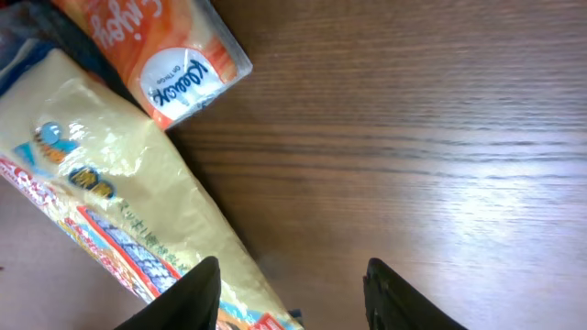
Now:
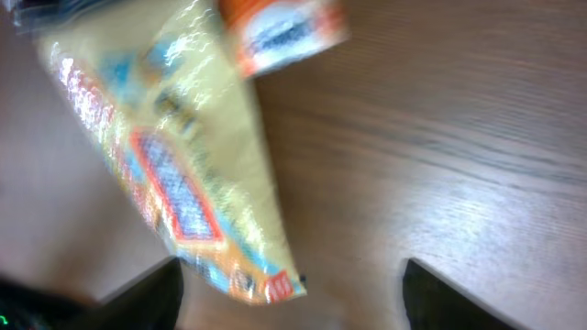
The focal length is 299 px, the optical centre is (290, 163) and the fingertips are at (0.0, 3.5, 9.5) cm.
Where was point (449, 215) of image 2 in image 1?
[433, 220]
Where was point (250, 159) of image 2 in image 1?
[193, 210]
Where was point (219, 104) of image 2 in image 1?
[141, 165]
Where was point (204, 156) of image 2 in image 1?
[138, 221]
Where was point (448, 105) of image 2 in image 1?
[390, 108]
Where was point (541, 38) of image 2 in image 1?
[473, 14]
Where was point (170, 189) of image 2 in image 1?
[133, 253]
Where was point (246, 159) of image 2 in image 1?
[188, 211]
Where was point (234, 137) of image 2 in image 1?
[169, 193]
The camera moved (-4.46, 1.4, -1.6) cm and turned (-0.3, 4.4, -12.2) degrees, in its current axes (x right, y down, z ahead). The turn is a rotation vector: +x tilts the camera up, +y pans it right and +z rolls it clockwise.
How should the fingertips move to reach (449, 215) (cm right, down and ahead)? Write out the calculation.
Same point in image 1: (433, 220)
Lens distortion: small
With the camera's turn undone = (433, 220) rotated by (0.3, -4.4, 12.2) degrees = (391, 242)
Shift in x = 391 - 449 = -58 px
Pixels from centre = 391 - 290 = 101 px
Depth = (focal length * move right - pixels from centre * move ahead) / shift = (299 * (-4.46) - 101 * (-1.6)) / (-58) = (-1333.54 - (-161.6)) / (-58) = -1171.94 / (-58) = 20.2 cm
Right of the camera: about 10.9 cm
Down from the camera: about 3.6 cm
From the fingertips = (right, down, depth) - fingertips = (10.9, 3.6, 20.2) - (0.0, 3.5, 9.5) = (10.9, 0.1, 10.7) cm
Between the fingers? no
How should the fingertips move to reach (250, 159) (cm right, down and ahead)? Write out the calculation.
Same point in image 1: (193, 210)
Lens distortion: small
With the camera's turn undone = (193, 210) rotated by (0.3, -4.4, 12.2) degrees = (159, 185)
Shift in x = 159 - 250 = -91 px
Pixels from centre = 159 - 290 = -131 px
Depth = (focal length * move right - pixels from centre * move ahead) / shift = (299 * (-4.46) - (-131) * (-1.6)) / (-91) = (-1333.54 - 209.6) / (-91) = -1543.14 / (-91) = 17.0 cm
Right of the camera = (x - centre x) * depth / focal length = (250 - 290) * 17.0 / 299 = -2.3 cm
Down from the camera = (y - centre y) * depth / focal length = (159 - 163) * 17.0 / 299 = -0.2 cm
From the fingertips = (right, down, depth) - fingertips = (-2.3, -0.2, 17.0) - (0.0, 3.5, 9.5) = (-2.3, -3.7, 7.5) cm
Between the fingers? no
